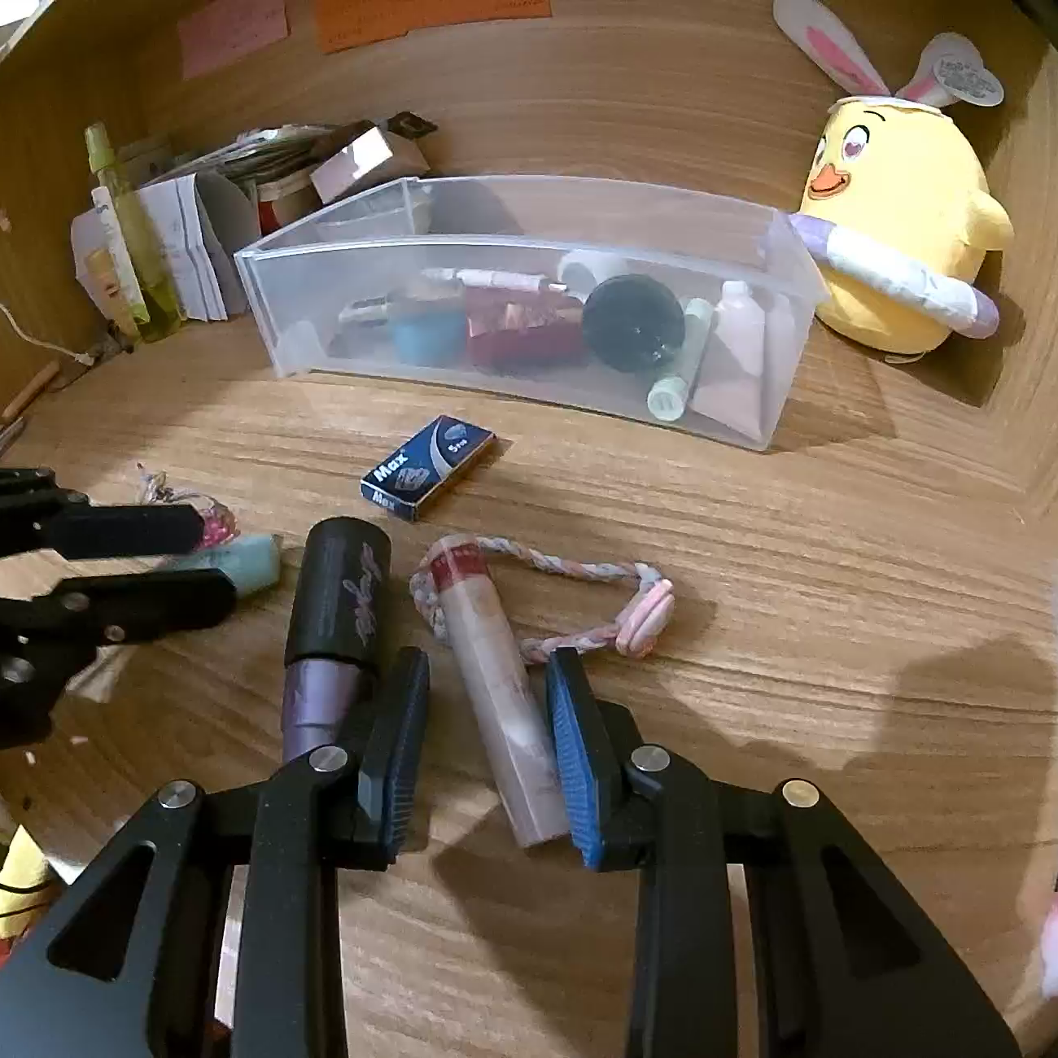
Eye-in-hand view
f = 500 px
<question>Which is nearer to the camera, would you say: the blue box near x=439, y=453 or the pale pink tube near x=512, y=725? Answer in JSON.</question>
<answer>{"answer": "pale pink tube"}</answer>
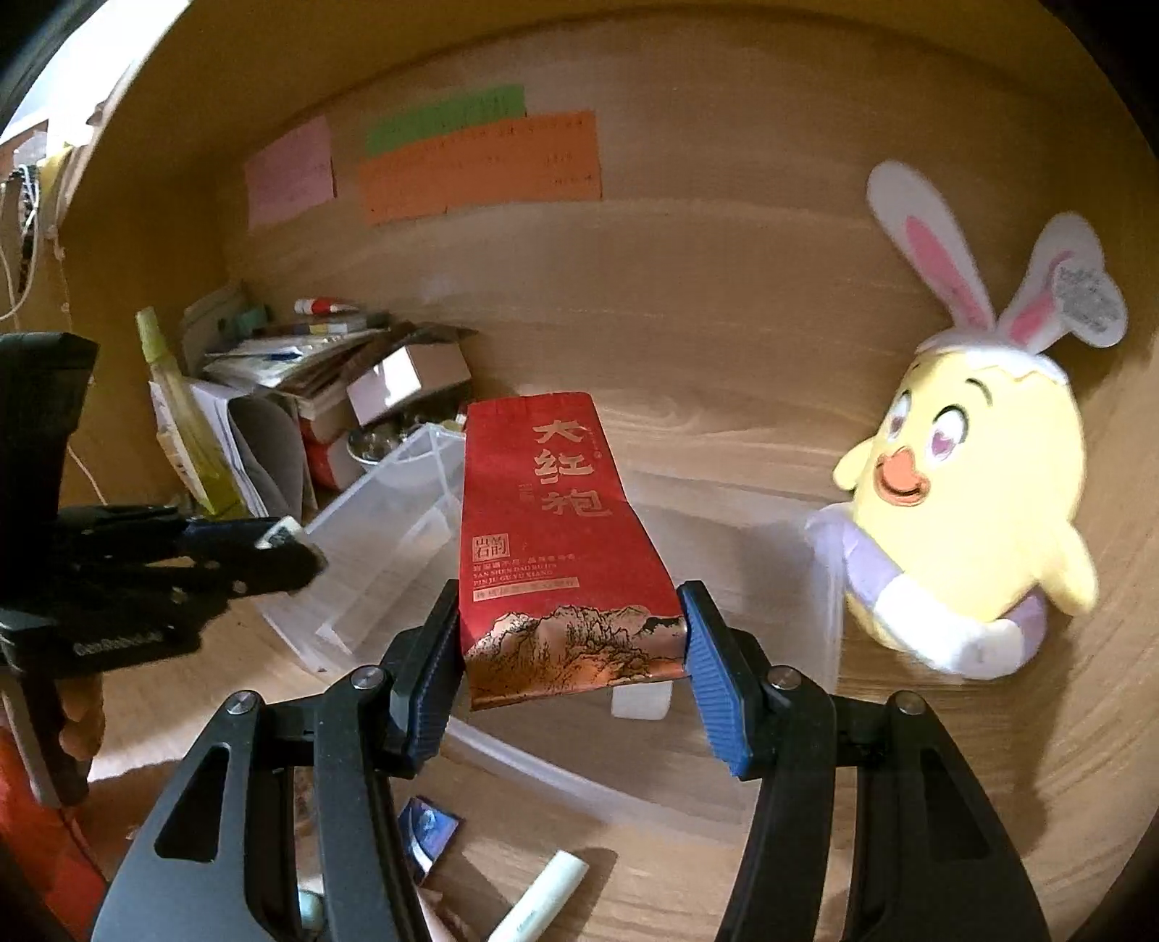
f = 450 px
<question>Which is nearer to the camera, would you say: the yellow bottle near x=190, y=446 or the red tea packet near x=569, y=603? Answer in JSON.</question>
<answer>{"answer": "red tea packet"}</answer>
